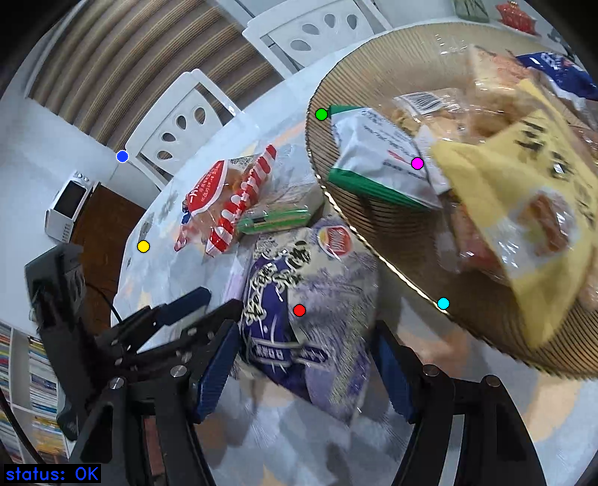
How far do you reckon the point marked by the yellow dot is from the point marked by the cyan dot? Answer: 0.547 m
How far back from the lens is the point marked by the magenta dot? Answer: 0.097 m
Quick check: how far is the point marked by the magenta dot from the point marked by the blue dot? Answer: 2.029 m
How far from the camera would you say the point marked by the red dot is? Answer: 0.103 m
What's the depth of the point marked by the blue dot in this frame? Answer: 1.257 m
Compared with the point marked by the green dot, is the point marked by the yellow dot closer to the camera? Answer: Nope
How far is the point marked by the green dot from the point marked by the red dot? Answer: 0.111 m
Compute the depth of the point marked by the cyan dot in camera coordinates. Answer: 0.055 m
